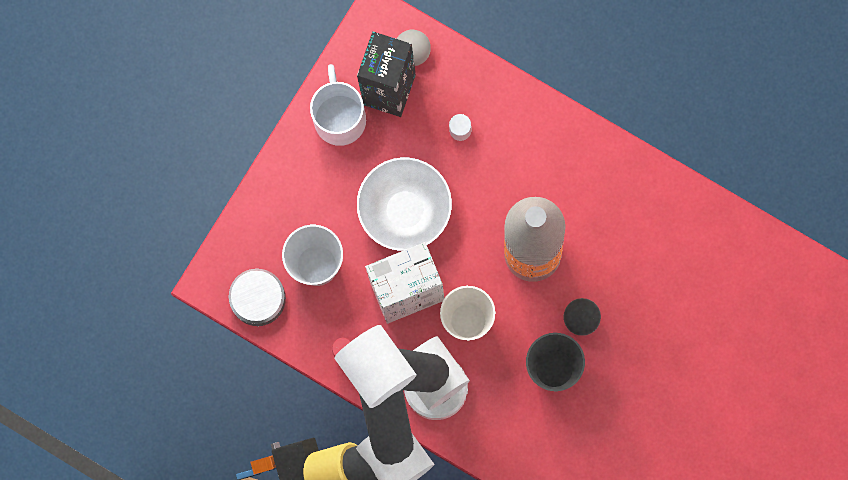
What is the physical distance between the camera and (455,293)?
4.022 m

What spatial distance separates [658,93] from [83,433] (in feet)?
4.017

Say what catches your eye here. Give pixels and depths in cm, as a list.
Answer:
- cylinder [460, 127]: 410.3 cm

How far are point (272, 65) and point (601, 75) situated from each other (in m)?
0.610

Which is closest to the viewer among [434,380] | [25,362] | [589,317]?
[434,380]

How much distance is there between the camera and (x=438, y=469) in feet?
15.881

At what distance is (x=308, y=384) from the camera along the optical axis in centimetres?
487.3

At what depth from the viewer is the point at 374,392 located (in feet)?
11.176

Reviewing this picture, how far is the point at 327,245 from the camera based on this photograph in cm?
409.2

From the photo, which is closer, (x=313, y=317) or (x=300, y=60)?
(x=313, y=317)

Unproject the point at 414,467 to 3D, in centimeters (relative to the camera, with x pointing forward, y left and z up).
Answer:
(358.1, 1.3, -30.4)

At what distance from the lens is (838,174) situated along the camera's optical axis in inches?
193.44

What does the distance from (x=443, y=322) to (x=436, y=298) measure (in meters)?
0.056

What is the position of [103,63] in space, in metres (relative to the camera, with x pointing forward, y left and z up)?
(4.987, 0.596, 0.328)

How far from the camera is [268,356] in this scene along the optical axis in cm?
488.4

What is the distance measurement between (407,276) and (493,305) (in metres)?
0.151

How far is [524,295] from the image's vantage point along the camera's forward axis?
409.6cm

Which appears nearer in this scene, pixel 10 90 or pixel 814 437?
pixel 814 437
